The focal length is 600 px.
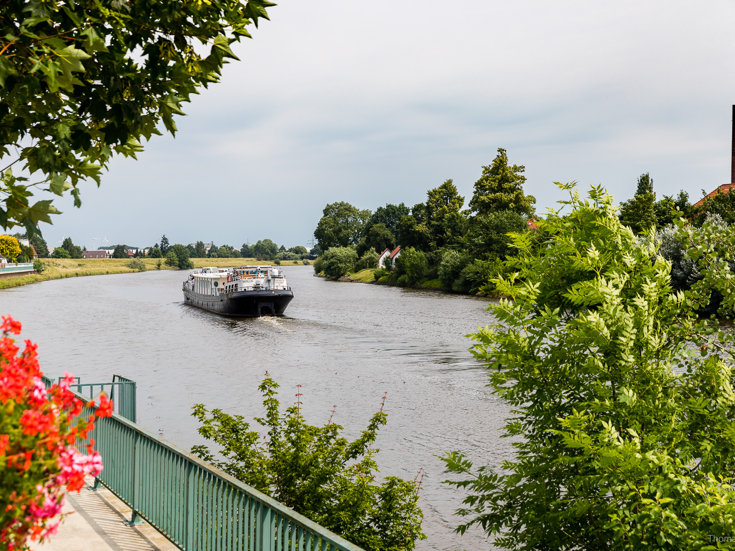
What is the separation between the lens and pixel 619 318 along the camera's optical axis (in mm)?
6356

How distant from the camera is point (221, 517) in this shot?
5529 millimetres

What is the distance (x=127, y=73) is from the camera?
4802 mm

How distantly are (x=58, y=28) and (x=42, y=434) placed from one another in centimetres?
384

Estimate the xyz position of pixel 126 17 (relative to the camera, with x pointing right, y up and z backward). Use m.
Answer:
(-1.78, 1.90, -4.38)

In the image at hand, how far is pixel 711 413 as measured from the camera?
6674 mm

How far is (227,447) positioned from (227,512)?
374 cm

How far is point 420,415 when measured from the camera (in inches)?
717

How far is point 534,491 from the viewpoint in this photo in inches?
280

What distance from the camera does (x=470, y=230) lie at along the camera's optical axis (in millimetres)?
73082

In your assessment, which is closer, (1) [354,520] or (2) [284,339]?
(1) [354,520]

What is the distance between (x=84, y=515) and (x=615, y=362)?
627 cm

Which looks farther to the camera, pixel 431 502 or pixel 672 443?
pixel 431 502

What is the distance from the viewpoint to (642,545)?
18.4 ft

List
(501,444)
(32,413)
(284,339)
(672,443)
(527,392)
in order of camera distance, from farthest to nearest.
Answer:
1. (284,339)
2. (501,444)
3. (527,392)
4. (672,443)
5. (32,413)

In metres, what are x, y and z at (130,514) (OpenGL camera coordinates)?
(-2.87, -2.89, -7.18)

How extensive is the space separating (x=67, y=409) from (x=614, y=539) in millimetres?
5032

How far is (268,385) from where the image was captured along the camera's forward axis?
9990mm

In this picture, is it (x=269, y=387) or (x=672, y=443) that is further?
(x=269, y=387)

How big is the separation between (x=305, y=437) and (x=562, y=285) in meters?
4.32

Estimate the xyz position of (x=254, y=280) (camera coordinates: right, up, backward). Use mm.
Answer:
(-9191, -432, -48299)

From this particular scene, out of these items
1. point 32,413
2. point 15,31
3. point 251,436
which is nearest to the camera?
point 32,413

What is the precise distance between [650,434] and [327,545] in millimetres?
3907
